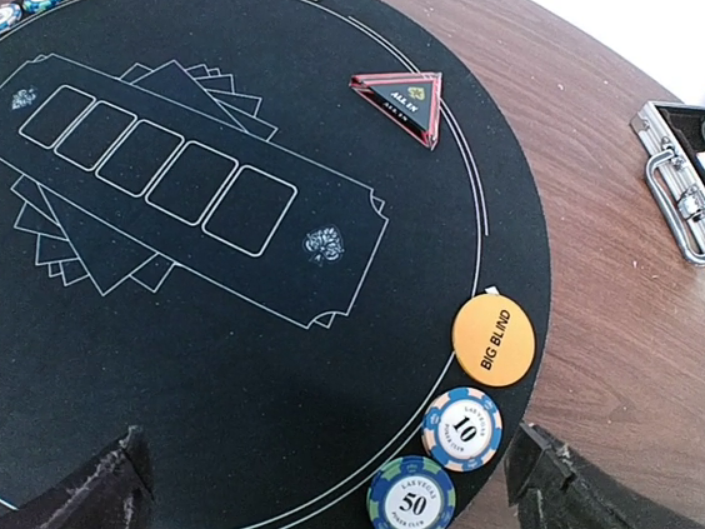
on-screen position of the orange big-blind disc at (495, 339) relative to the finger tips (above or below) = above
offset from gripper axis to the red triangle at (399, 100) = right: 1.7 inches, up: 2.4 inches
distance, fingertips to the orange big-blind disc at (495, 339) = 5.3 inches
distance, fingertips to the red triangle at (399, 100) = 8.8 inches
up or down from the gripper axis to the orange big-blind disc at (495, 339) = down
